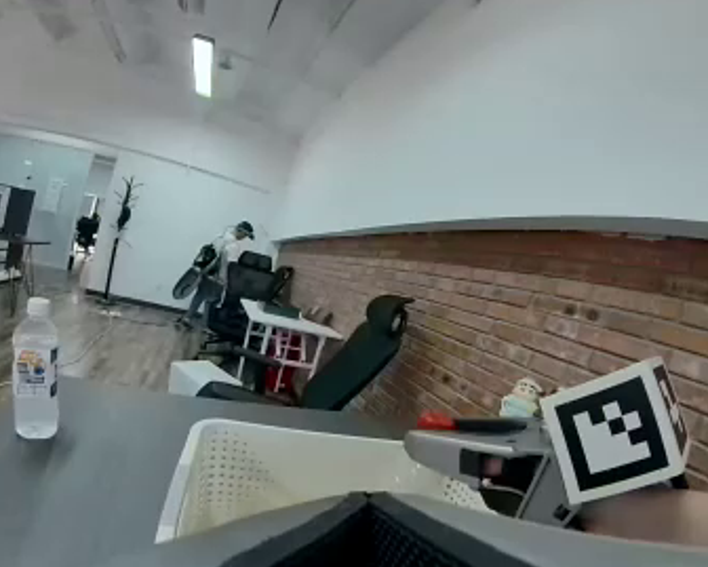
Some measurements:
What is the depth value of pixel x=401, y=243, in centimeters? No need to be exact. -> around 175 centimeters
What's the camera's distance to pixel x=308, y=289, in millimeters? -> around 3006 millimeters
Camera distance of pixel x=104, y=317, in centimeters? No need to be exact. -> around 322 centimeters
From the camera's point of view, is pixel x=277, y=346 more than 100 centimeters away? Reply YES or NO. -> YES
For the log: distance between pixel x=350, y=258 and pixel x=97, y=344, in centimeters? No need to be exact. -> around 242 centimeters
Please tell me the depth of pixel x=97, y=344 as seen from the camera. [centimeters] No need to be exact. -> around 244 centimeters
